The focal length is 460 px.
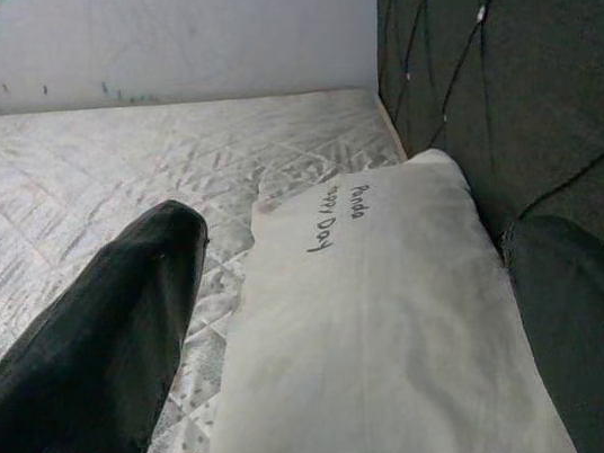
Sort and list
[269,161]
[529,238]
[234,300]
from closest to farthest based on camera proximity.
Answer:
[529,238] → [234,300] → [269,161]

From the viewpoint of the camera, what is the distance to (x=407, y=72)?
3.015ft

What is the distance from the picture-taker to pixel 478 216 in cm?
55.2

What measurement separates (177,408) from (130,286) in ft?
1.746

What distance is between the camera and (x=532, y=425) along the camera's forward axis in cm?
30.5

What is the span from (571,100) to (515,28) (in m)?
0.127

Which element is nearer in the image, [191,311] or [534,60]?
[191,311]

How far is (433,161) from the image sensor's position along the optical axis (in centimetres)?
65.4

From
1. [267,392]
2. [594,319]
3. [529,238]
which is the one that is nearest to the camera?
[594,319]

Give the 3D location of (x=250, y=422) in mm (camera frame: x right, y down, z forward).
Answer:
(-42, 163, 392)

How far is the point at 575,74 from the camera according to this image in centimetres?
34.1

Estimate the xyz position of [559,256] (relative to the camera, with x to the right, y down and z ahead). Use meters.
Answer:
(0.046, 0.005, 0.081)

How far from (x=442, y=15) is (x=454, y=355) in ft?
1.694

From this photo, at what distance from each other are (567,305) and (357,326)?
0.326 meters

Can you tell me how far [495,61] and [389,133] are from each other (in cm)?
61.0

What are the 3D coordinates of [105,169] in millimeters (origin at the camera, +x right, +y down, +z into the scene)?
(-453, -132, 1076)

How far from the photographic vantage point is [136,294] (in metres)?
0.069

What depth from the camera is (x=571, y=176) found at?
0.355 metres

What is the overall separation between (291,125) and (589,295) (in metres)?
1.151

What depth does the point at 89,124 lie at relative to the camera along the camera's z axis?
4.378ft

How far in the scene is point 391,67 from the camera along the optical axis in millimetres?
1086

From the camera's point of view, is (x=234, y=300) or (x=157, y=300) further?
(x=234, y=300)

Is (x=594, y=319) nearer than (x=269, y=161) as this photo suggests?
Yes
